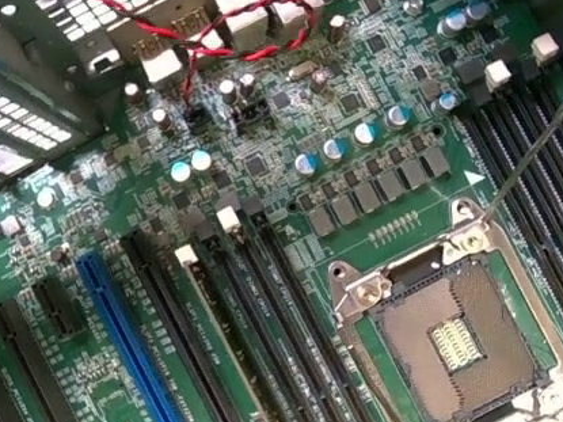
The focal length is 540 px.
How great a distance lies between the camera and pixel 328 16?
226mm

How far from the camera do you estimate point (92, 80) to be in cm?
20.9

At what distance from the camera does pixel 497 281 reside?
221 millimetres

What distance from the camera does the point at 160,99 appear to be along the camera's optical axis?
222mm

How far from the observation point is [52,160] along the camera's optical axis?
21.9 cm

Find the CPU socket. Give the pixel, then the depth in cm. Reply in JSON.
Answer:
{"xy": [459, 352], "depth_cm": 21.9}

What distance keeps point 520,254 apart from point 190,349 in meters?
0.139

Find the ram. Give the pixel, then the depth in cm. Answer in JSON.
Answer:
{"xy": [221, 338], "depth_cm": 20.9}

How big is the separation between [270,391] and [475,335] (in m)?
0.086

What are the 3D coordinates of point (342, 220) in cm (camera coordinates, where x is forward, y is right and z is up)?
(21.4, 2.4, -0.4)

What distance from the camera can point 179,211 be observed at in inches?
8.63

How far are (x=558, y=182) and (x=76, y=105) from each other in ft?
0.622

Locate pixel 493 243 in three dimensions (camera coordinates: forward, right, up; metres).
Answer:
(0.221, 0.085, -0.013)

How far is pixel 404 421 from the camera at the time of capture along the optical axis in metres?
0.216

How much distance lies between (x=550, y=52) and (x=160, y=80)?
0.481 feet

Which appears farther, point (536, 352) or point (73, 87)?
point (536, 352)

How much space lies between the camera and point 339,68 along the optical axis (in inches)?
8.84
